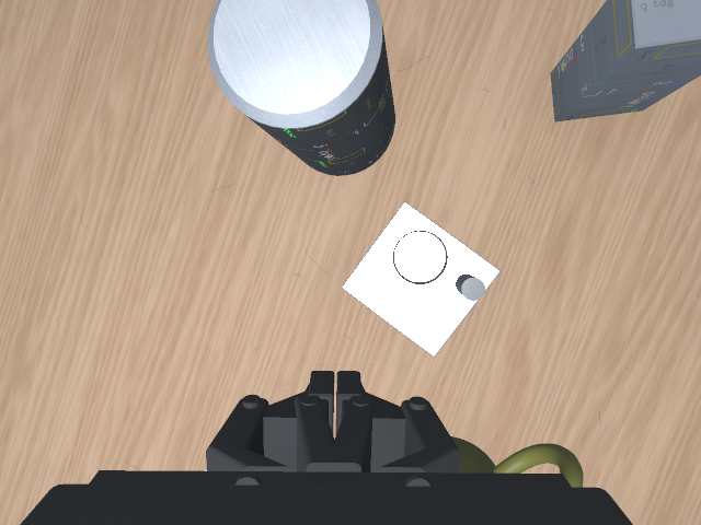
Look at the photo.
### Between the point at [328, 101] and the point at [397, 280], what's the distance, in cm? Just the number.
12

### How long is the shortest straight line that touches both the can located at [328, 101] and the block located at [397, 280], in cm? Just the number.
3

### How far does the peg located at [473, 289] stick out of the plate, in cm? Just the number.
3

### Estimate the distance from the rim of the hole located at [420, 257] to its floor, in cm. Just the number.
2

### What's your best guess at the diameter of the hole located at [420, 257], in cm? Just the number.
3

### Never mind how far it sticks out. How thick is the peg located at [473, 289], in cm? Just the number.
1

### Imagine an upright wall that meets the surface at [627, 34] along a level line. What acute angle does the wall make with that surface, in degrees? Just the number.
0

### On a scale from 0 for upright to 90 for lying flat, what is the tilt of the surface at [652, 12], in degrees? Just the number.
90

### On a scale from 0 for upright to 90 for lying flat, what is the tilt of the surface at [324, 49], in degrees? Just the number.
90

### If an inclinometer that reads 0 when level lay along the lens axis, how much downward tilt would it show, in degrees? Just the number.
82

